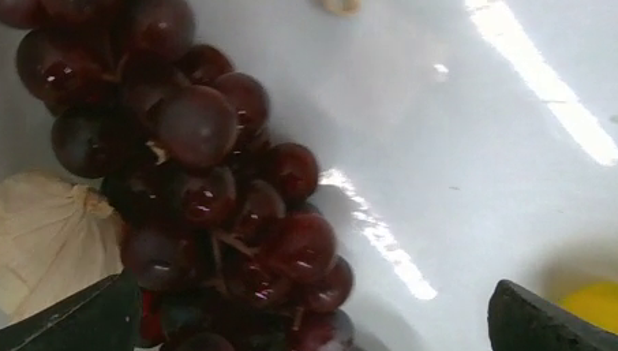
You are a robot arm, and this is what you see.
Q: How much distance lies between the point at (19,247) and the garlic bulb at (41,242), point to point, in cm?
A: 0.7 centimeters
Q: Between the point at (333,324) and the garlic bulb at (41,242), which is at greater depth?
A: the point at (333,324)
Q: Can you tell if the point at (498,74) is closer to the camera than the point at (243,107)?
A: no
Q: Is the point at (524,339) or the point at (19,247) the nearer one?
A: the point at (524,339)
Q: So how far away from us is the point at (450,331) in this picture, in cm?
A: 22.4 centimeters
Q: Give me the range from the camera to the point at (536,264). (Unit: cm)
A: 21.1 centimeters
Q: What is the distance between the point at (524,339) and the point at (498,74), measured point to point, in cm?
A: 9.7 centimeters
